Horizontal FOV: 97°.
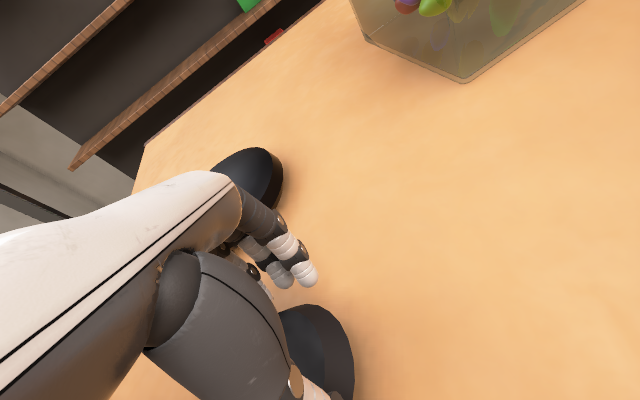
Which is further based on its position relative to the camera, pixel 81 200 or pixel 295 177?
pixel 81 200

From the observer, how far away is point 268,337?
106 millimetres

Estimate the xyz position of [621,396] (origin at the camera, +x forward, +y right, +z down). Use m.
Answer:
(0.161, 0.172, 0.112)

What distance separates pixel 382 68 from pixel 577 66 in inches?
10.48

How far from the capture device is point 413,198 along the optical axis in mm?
307

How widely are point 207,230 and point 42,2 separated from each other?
6.360 ft

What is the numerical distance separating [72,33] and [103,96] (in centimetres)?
31.0

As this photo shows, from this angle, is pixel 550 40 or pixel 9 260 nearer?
pixel 9 260

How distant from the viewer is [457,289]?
0.770ft

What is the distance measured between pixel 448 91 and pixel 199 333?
399 millimetres

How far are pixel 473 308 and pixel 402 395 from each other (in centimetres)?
8.6

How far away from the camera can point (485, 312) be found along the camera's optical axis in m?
0.22

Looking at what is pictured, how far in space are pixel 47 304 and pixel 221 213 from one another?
0.08m

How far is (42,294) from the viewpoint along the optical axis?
0.06m

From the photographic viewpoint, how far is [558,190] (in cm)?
23.9

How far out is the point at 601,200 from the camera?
0.22 metres

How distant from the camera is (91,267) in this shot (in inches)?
2.84

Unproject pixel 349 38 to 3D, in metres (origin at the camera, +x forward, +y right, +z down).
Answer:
(0.630, 0.066, -0.360)

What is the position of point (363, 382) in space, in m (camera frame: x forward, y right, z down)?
(0.230, 0.035, 0.149)

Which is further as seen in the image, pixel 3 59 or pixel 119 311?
pixel 3 59

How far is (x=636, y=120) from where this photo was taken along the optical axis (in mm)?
240

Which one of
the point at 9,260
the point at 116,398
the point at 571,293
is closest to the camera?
the point at 9,260

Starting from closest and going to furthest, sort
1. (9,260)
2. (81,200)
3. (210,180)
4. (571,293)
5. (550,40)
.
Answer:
(9,260) < (210,180) < (571,293) < (550,40) < (81,200)
